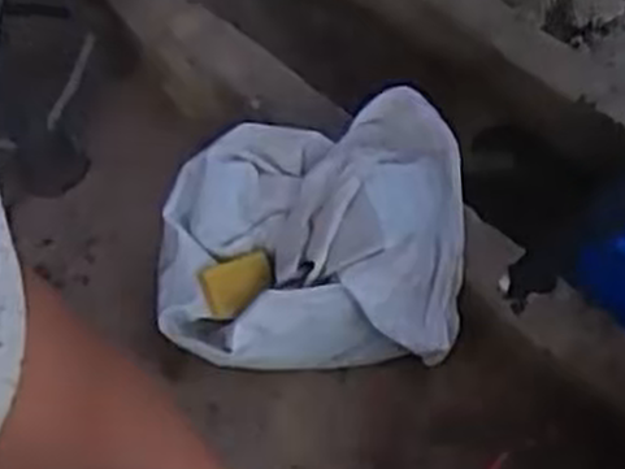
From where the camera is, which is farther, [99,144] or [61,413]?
[99,144]

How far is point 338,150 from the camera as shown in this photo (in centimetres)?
162.7

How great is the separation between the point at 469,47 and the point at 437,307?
57.5cm

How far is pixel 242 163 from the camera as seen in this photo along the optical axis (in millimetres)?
1656

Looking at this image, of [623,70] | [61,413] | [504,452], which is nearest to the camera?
[61,413]

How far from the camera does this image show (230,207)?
65.38 inches

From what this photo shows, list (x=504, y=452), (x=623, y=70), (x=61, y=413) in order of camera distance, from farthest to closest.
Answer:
(x=623, y=70)
(x=504, y=452)
(x=61, y=413)

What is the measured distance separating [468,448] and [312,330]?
0.313 metres

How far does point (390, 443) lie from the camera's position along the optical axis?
169.5cm

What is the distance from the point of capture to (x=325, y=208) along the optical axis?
160.5 cm

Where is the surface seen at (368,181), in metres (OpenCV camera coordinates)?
(0.087, -0.081, 1.577)

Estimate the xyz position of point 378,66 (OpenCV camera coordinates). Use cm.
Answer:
(13.3, -33.2, 203.6)

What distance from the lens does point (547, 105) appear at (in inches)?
72.97

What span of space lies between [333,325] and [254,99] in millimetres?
522

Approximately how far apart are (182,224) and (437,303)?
42.0 centimetres

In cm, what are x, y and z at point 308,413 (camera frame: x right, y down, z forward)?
(0.0, 28.8, 173.9)

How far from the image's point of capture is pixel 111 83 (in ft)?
6.584

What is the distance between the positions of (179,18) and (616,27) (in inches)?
33.91

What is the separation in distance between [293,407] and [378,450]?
0.158m

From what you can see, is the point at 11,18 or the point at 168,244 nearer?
the point at 168,244

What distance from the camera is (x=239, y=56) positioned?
6.401ft

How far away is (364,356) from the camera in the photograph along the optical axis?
168.5 centimetres
